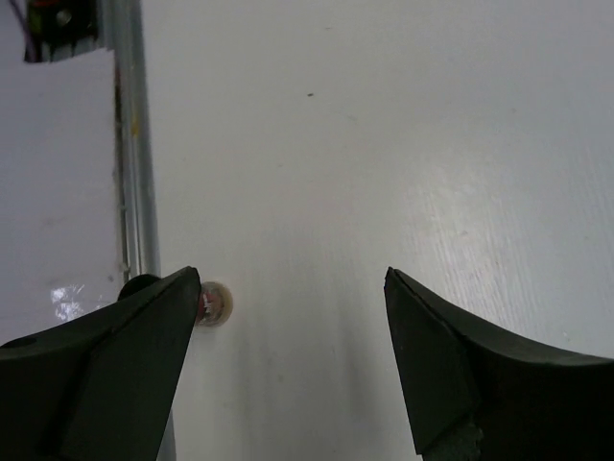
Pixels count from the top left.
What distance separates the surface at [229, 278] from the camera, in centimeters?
~34.8 cm

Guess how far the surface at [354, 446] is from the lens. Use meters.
~0.301 m

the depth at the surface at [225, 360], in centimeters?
~33.6 cm

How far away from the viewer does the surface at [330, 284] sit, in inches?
~12.8 in

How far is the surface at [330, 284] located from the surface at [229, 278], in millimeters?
~94 mm

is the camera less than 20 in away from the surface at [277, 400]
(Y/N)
Y

